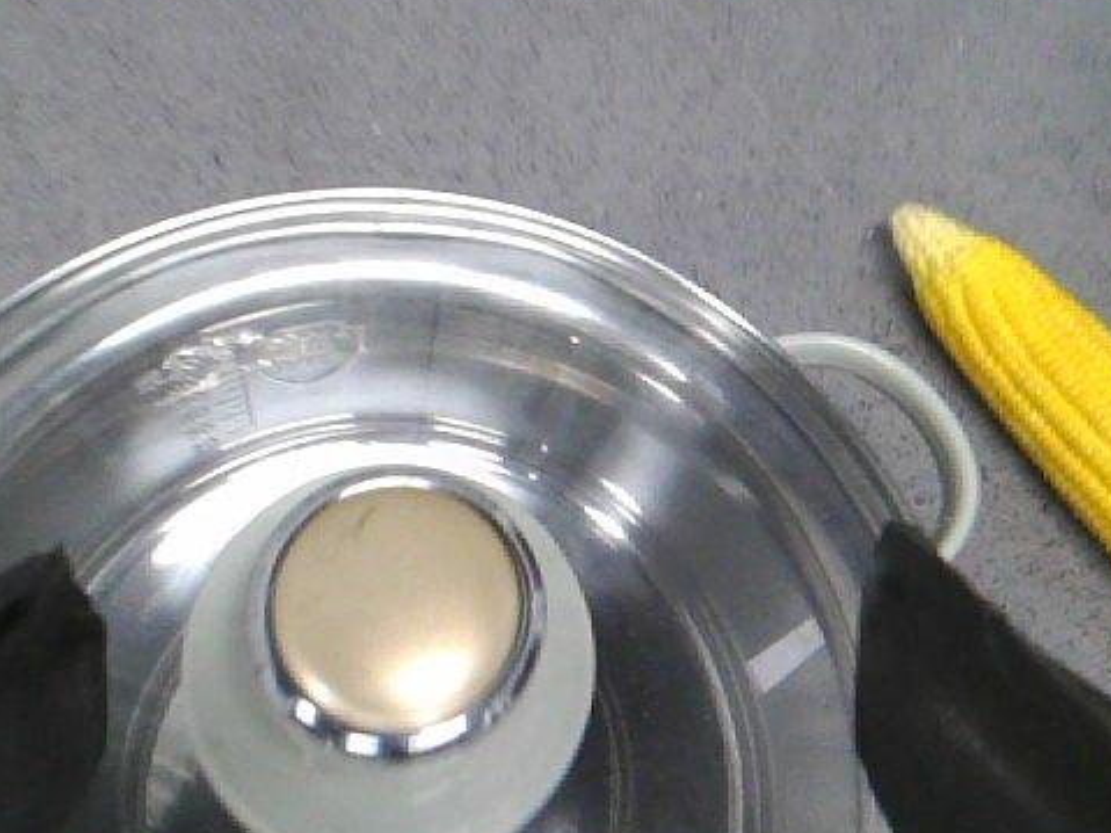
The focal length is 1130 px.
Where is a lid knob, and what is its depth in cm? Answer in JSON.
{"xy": [395, 623], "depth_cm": 16.7}
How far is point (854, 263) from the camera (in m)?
0.460
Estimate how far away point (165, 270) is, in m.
0.262
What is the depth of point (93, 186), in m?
0.438
